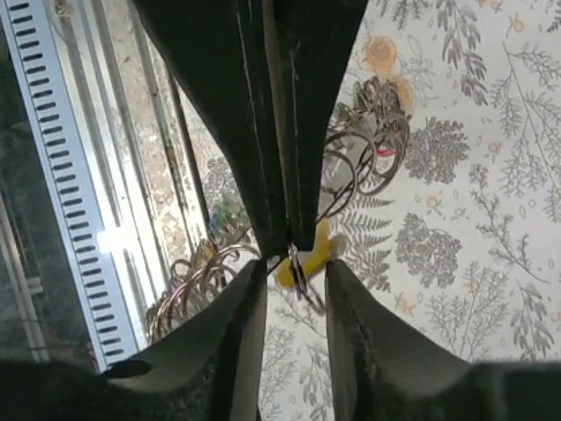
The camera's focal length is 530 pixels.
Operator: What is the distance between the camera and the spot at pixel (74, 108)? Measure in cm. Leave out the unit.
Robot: 46.9
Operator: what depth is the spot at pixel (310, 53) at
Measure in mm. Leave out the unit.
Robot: 98
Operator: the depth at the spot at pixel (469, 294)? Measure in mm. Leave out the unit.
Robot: 479
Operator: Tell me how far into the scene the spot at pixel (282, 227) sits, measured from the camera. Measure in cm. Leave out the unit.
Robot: 13.7
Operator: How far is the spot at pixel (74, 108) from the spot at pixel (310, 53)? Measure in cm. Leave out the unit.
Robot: 41.9
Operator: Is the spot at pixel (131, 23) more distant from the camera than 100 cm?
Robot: no
